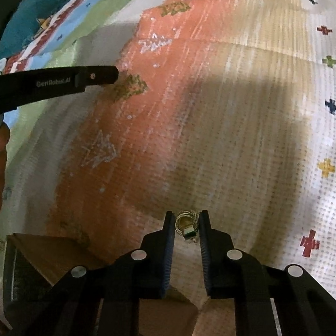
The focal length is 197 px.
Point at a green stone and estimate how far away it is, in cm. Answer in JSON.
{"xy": [185, 226], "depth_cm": 12.7}
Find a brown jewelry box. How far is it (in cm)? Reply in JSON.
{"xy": [56, 265], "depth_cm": 9.4}
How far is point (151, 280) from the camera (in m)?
0.07
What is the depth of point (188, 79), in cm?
16.5
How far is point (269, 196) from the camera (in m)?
0.13
